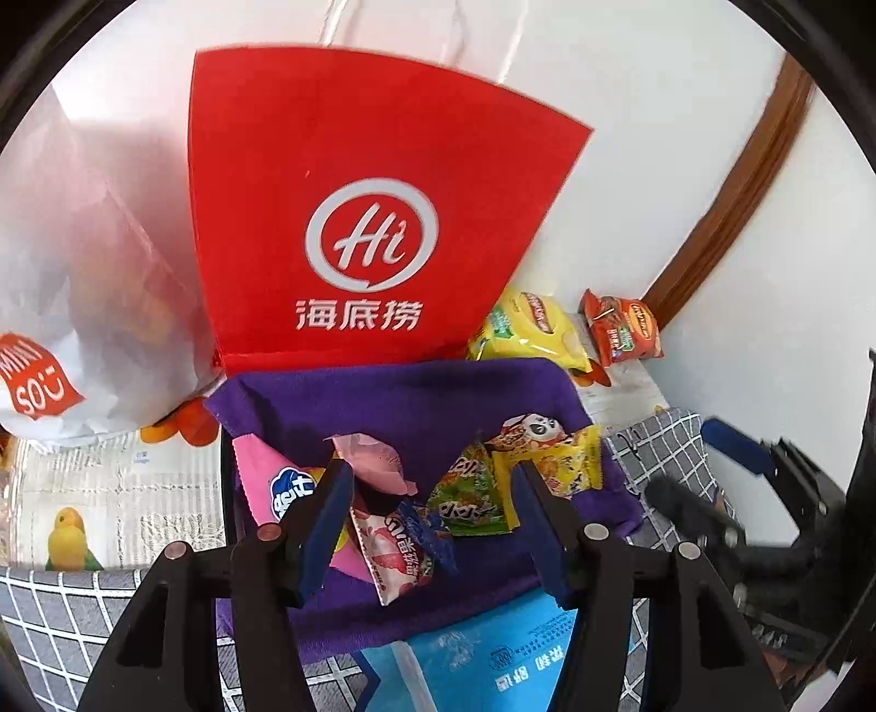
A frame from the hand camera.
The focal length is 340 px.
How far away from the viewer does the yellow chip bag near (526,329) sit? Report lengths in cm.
37.3 centimetres.

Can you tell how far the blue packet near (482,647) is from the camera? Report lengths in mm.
145 millimetres.

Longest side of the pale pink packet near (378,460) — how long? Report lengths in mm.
67 millimetres.

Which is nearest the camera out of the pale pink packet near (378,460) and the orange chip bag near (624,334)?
The pale pink packet.

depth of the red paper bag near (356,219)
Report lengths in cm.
18.0 centimetres.

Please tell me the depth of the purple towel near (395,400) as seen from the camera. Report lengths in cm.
30.1 centimetres.

